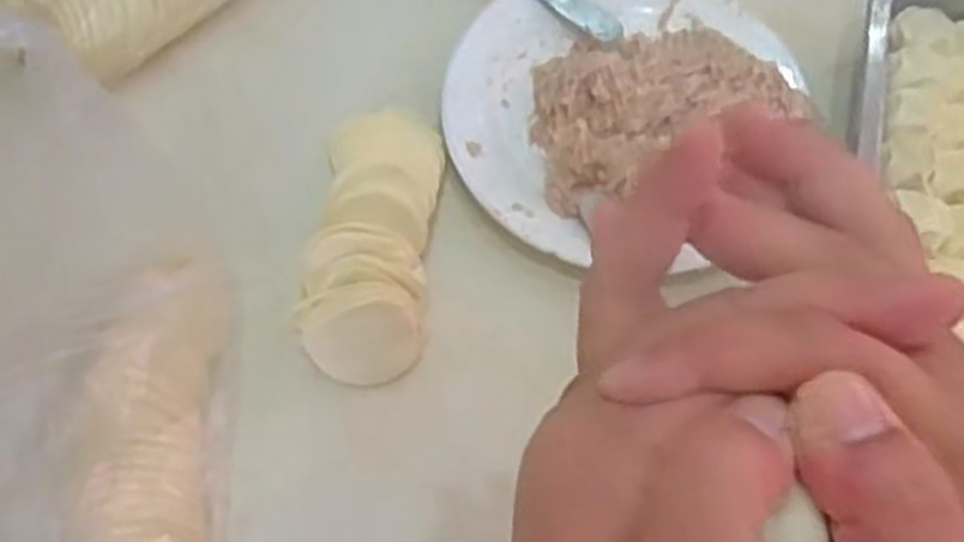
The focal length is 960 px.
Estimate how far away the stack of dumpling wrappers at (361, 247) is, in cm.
56.0
